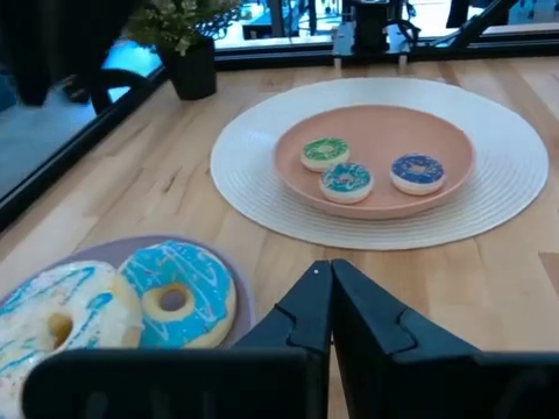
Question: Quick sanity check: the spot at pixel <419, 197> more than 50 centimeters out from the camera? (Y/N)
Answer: N.

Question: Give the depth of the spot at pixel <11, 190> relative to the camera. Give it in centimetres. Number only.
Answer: 41.8

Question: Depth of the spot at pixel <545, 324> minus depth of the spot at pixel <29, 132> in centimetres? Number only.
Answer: -239.7

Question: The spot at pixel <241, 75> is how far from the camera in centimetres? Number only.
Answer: 68.8

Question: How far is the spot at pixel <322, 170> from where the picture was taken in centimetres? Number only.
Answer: 38.2

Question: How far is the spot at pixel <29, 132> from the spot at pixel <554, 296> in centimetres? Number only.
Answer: 308.9

